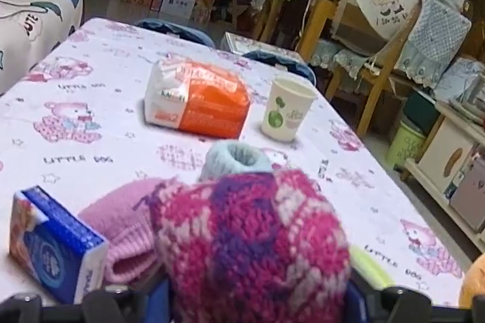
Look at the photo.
**Sweeping across the picture rightward, which of the paper cup or the orange pack gets touched first?**
the orange pack

**If the arm was aimed at the paper cup but stopped at the orange pack, on which side of its target did it miss, right or left?**
left

**After a quarter turn to the right, which edge would the blue carton at <51, 243> be closer to, the top or bottom?**
top

